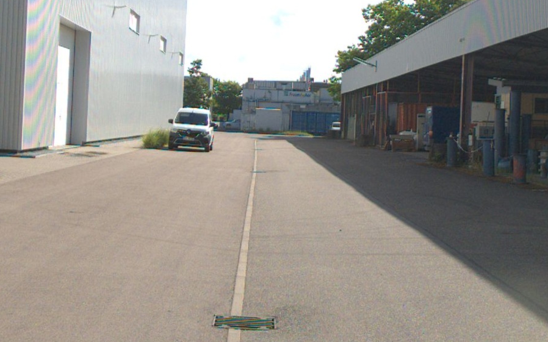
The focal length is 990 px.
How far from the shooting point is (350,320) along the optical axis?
25.1 feet

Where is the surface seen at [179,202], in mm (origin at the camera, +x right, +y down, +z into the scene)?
(-1655, 516, 17292)

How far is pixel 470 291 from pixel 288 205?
9274 mm

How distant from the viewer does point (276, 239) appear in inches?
505

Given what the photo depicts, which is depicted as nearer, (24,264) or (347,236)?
(24,264)

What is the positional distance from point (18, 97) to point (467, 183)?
13053 mm

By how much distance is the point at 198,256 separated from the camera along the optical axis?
10.9m

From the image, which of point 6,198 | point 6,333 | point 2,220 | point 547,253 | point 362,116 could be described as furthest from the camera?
point 362,116

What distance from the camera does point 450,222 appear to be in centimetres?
1499

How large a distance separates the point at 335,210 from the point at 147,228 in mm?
4752

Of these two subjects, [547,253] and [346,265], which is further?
[547,253]

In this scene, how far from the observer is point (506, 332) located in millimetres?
7206

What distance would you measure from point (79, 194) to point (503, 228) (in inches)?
285

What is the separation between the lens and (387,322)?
762cm

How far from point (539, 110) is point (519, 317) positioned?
106 ft

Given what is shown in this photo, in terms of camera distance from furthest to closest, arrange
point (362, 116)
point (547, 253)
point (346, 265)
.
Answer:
point (362, 116) → point (547, 253) → point (346, 265)

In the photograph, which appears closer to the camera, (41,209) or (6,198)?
(41,209)

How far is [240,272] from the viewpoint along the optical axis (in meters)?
10.1

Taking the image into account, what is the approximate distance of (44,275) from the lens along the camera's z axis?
8.89m

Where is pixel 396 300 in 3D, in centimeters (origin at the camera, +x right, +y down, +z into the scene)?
(105, 105, 853)

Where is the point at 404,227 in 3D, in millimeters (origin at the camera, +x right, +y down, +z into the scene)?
(1856, 763, 14067)

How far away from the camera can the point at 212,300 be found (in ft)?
27.8

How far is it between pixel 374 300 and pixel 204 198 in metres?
10.2
